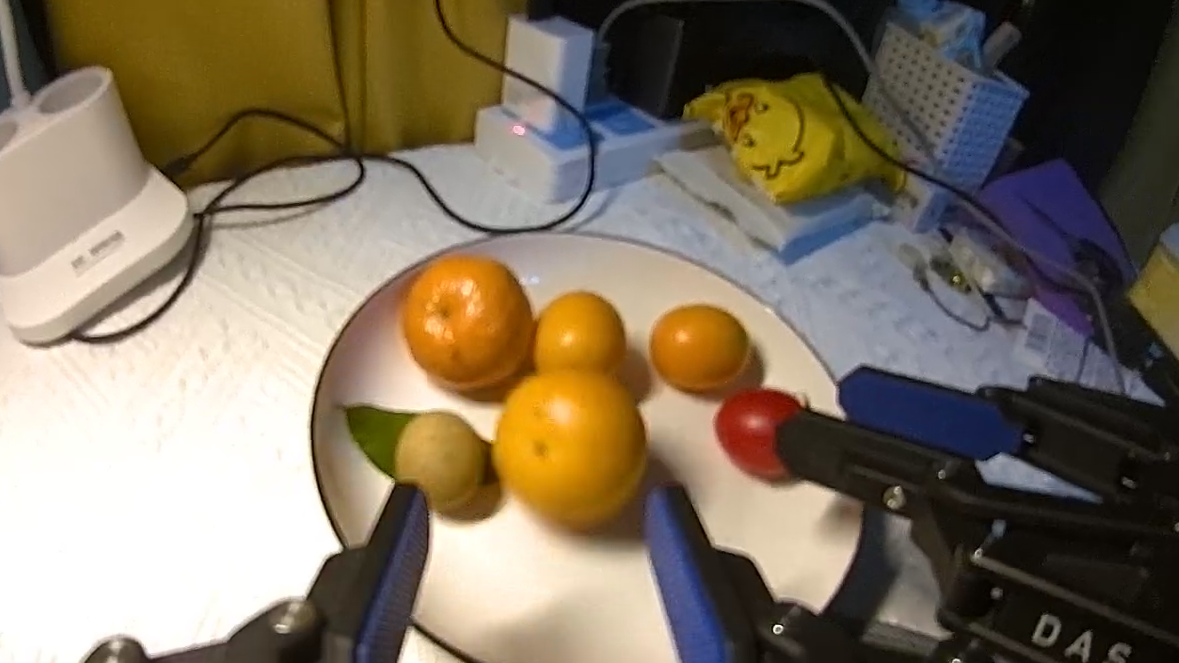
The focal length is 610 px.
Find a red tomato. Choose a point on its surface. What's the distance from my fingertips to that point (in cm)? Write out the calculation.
Where the fingertips would meet: pixel (534, 508), depth ≈ 13.1 cm
Red tomato: pixel (753, 431), depth ≈ 18.8 cm
Ahead = object depth − fingertip depth = 18.8 − 13.1 = 5.7 cm
Right of the fingertips ≈ 7.1 cm
Down from the fingertips ≈ -0.8 cm
Straight-line distance = √(ahead² + right² + down²) = √(5.7² + 7.1² + (-0.8)²) = 9.1 cm
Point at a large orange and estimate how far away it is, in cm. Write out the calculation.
Position in the image: (569, 446)
Opposite edges: (570, 371), (570, 530)
Apparent span = 530 − 371 = 159 px
True span ≈ 4.2 cm
Distance = focal length × true span ÷ apparent span = 610 × 4.2 ÷ 159 = 16.1 cm
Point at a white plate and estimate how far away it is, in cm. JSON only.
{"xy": [620, 633], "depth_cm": 15.7}
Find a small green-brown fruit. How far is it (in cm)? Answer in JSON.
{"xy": [442, 461], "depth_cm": 16.7}
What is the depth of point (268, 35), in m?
0.25
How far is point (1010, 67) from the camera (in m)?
0.41
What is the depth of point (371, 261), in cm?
26.4
